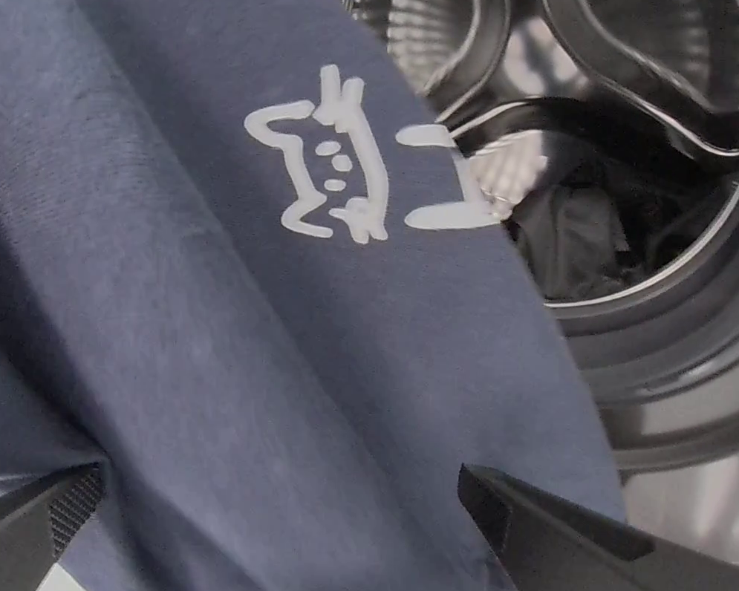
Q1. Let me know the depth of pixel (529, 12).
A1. 32.5 centimeters.

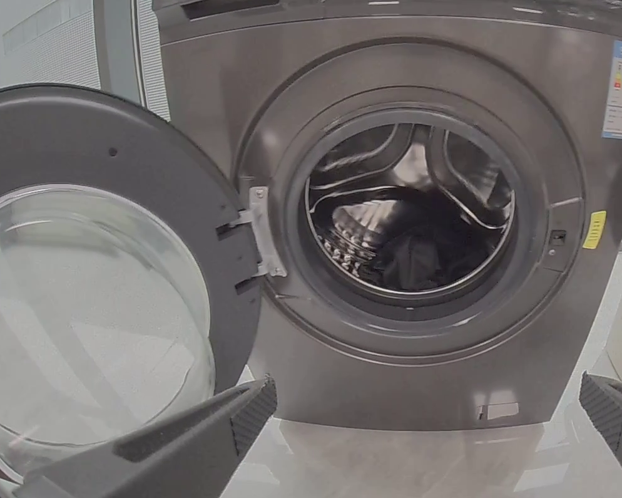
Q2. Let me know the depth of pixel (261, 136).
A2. 37.4 centimeters.

